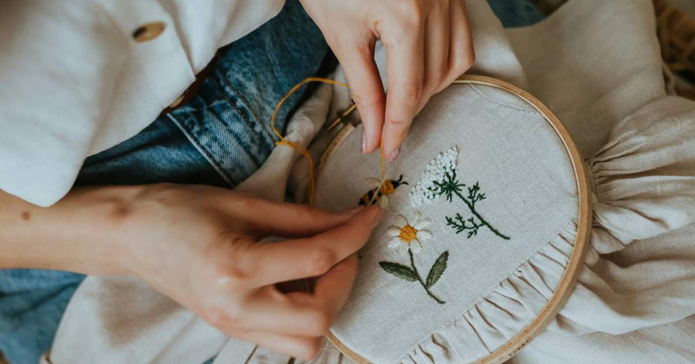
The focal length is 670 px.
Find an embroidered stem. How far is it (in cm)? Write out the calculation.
Location: (480, 217)
Edge pixels: (454, 190), (508, 240)
Size in the image = √((508 − 454)² + (240 − 190)²) = 74 px
Actual size ≈ 4.0 cm
Distance = focal length × actual size ÷ size in the image = 670 × 4.0 ÷ 74 = 36.2 cm
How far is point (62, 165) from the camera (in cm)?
32.8
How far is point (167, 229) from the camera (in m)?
0.34
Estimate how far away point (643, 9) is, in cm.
45.1
